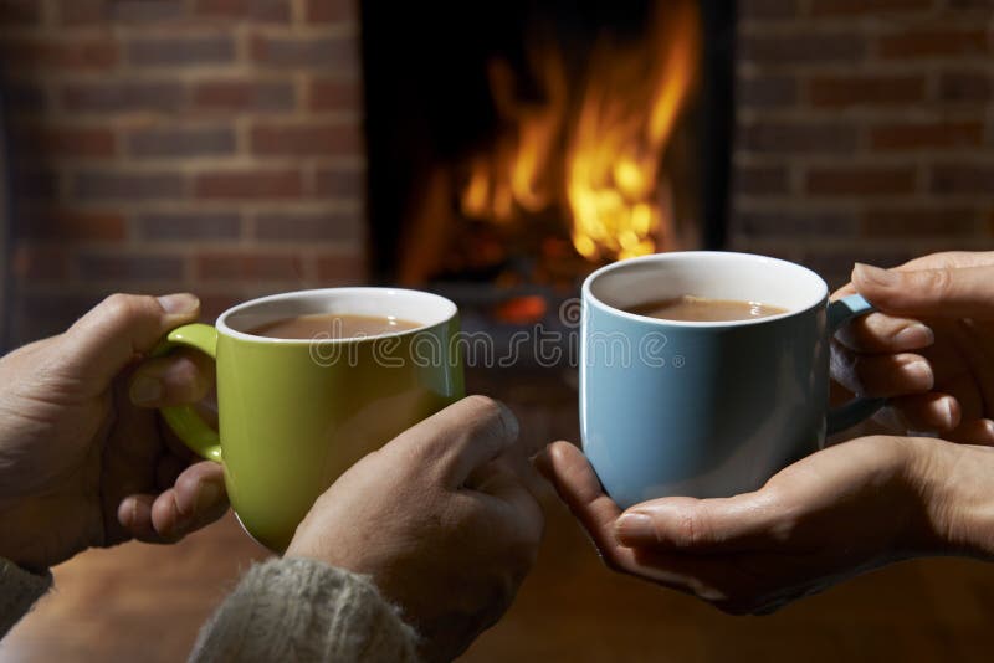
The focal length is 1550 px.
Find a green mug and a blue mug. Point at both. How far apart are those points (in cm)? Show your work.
Green mug: at (312, 395), depth ≈ 54.1 cm
Blue mug: at (707, 375), depth ≈ 53.1 cm
Difference in the image plane ≈ 13.7 cm
Depth difference = 54.1 - 53.1 = 1.0 cm
Distance = √(difference in the image plane² + depth difference²) = √(13.7² + 1.0²) = 13.7 cm
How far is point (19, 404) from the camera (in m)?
0.643
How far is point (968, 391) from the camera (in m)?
0.683
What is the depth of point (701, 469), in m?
0.549
